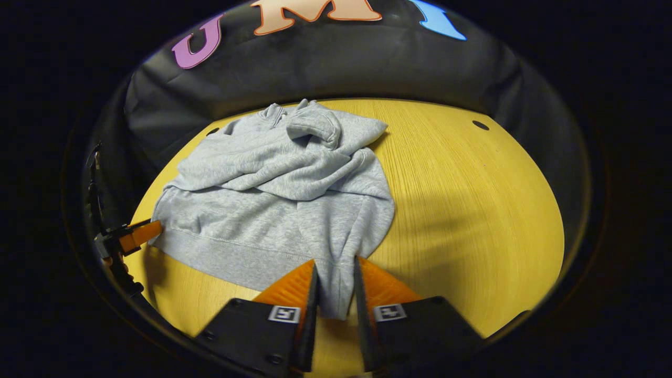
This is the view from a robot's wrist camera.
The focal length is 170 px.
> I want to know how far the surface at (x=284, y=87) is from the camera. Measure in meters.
0.423 meters.
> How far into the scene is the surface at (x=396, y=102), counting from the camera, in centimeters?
40.7 centimeters.
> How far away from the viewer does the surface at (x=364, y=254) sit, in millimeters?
142 millimeters.
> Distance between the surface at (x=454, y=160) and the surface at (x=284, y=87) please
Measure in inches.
20.7 inches.
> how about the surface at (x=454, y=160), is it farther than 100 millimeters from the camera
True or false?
True.
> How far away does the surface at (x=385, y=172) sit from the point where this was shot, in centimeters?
21.7 centimeters.
